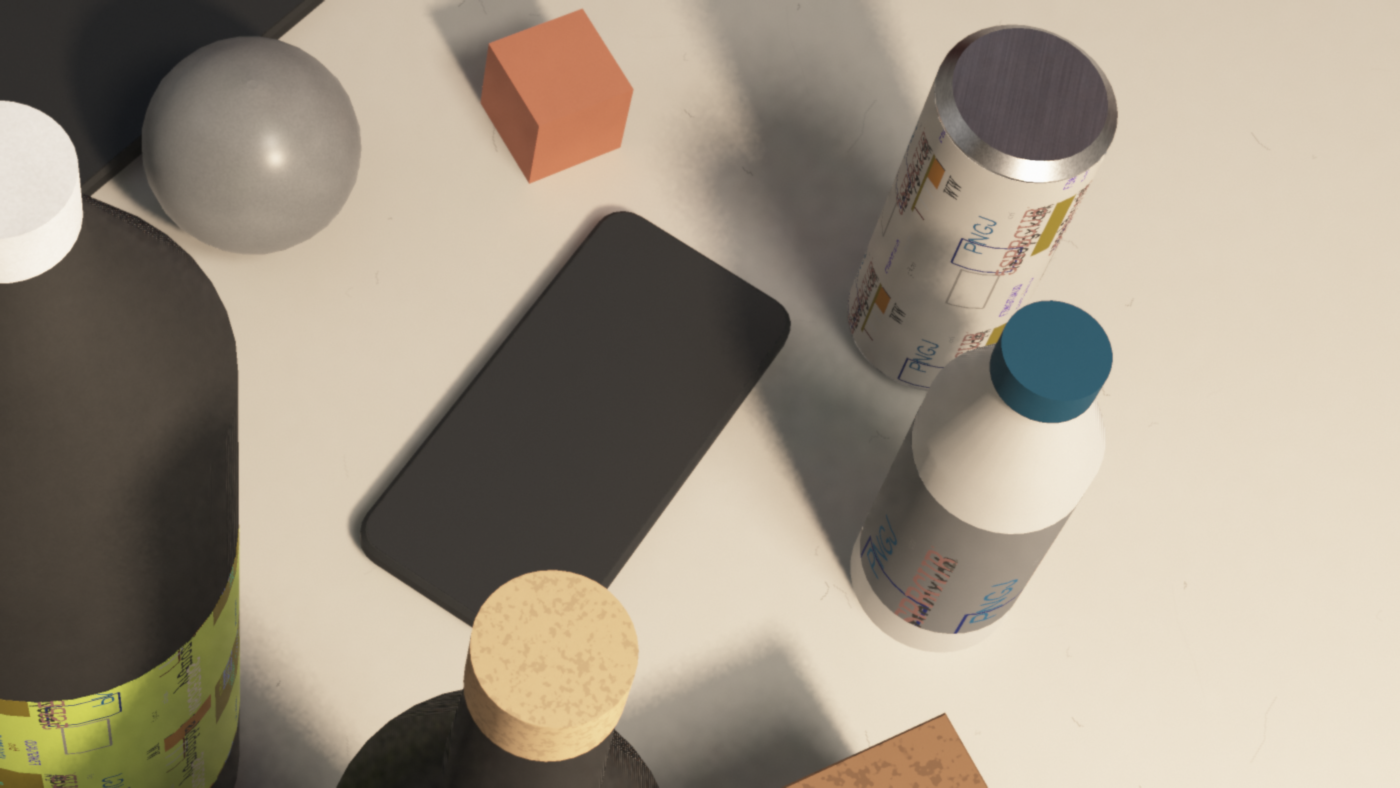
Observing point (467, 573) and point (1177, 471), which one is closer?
point (467, 573)

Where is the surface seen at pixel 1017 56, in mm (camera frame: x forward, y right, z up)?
(761, 90, 95)

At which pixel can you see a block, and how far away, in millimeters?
[555, 95], 852 millimeters

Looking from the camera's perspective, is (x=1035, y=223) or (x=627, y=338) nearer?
(x=1035, y=223)

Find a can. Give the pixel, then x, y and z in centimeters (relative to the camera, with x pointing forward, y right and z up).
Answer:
[980, 198], at (75.9, 7.9, 5.5)

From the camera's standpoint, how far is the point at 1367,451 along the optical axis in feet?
2.874

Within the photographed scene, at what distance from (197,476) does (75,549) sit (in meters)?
0.029

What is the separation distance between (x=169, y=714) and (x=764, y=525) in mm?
238

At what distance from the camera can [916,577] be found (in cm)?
78.2

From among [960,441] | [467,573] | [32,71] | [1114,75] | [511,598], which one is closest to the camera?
[511,598]

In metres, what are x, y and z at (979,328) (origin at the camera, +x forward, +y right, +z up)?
(0.822, 0.085, 0.020)

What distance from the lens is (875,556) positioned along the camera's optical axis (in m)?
0.798

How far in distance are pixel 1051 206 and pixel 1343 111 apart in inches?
8.72

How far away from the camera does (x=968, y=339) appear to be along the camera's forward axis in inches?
32.58

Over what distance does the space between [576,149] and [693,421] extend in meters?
0.103

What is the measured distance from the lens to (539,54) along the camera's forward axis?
85.8 centimetres

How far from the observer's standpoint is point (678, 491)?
2.729 feet

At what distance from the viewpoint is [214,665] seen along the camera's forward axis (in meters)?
0.655

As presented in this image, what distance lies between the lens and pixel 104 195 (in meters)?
0.850
